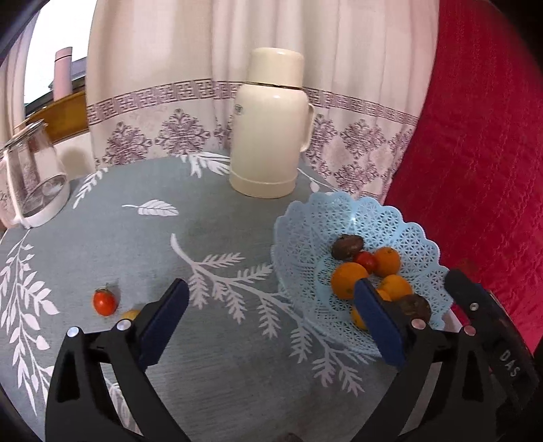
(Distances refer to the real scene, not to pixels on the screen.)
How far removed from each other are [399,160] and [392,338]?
1.10 metres

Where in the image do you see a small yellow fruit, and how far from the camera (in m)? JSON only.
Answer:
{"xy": [130, 313], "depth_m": 0.142}

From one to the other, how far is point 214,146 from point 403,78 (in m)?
0.79

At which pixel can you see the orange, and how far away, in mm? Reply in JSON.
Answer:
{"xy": [348, 278], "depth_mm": 187}

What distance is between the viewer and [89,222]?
0.24 meters

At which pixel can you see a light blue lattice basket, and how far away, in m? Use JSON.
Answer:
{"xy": [383, 221], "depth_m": 0.266}

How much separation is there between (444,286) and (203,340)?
0.26 meters

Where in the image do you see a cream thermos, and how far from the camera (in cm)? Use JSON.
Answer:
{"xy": [270, 125], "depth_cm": 28.5}

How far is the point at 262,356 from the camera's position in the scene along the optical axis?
0.507 feet

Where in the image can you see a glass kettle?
[32, 176]

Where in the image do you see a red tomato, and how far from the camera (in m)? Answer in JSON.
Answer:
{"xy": [105, 302], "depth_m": 0.146}

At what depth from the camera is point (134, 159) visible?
0.45 m

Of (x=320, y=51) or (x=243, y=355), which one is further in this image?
(x=320, y=51)

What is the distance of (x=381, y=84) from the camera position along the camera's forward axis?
0.55 metres

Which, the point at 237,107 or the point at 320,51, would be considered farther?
the point at 320,51

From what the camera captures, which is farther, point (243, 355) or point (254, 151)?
point (254, 151)

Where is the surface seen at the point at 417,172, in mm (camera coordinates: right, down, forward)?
(728, -247, 815)

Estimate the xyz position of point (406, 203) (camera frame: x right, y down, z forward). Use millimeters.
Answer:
(692, -98, 890)

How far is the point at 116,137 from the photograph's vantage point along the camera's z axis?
1.253ft

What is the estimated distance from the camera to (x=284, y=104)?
270mm

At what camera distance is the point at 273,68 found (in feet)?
0.80

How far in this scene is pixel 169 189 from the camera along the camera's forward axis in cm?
33.4
